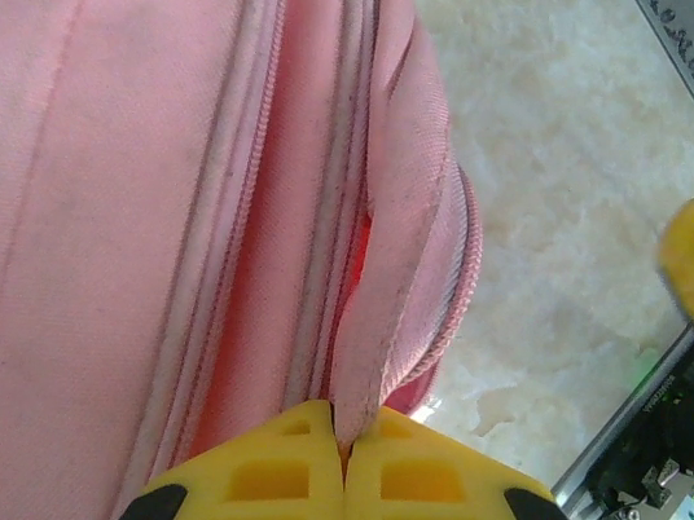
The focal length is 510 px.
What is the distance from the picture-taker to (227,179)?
0.407 feet

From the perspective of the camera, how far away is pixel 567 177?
0.408 meters

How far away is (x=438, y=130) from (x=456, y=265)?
0.027 meters

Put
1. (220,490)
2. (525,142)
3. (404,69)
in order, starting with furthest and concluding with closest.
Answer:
(525,142), (404,69), (220,490)

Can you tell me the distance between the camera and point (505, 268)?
37.5 centimetres

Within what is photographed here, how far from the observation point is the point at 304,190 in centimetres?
12.6

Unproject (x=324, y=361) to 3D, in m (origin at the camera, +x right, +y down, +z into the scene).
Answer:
(-0.005, 0.024, 0.120)

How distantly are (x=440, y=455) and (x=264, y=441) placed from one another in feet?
0.085

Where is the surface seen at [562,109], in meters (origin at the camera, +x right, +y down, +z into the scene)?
(0.177, -0.124, 0.416)

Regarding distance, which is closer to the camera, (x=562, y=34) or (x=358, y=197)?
(x=358, y=197)

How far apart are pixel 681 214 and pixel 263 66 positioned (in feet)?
0.508

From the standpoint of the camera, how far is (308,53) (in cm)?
12.9

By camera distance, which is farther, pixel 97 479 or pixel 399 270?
pixel 97 479

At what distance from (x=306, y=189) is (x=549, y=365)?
1.033 feet

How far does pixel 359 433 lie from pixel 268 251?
0.059 meters

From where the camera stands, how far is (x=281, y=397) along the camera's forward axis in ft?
0.403

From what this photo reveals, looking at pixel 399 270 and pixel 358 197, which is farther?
pixel 358 197

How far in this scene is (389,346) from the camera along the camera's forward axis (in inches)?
3.24

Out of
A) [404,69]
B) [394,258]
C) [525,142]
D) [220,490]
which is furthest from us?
[525,142]

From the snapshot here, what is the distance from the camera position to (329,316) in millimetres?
121

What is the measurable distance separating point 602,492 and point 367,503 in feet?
1.270

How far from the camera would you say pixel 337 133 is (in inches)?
4.97

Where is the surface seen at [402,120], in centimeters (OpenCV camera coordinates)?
(1.1, -2.8, 10.2)
